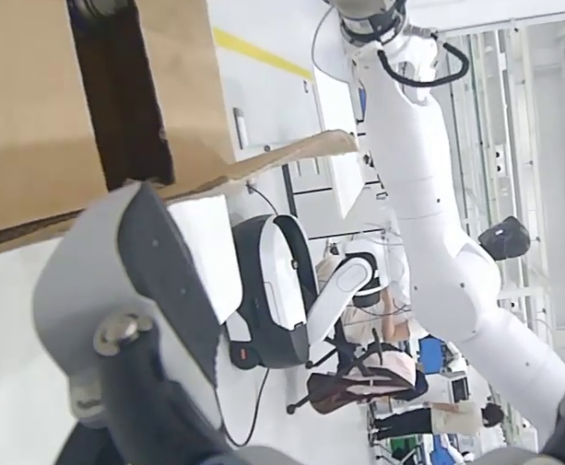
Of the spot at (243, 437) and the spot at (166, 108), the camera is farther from the spot at (243, 437).
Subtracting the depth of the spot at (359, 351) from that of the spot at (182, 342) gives -274.3 cm.
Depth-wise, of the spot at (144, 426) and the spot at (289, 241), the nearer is the spot at (144, 426).
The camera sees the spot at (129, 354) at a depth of 8.4 cm.
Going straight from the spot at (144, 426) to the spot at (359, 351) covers 290.4 cm.
